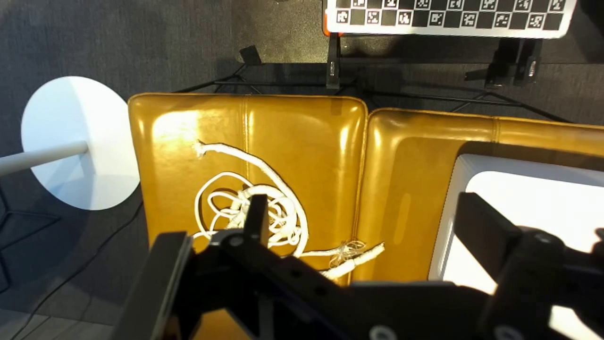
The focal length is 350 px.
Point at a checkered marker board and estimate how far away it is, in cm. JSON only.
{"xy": [479, 18], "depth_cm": 44.8}
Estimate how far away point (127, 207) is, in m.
1.551
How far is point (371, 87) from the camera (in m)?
1.290
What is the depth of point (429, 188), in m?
0.620
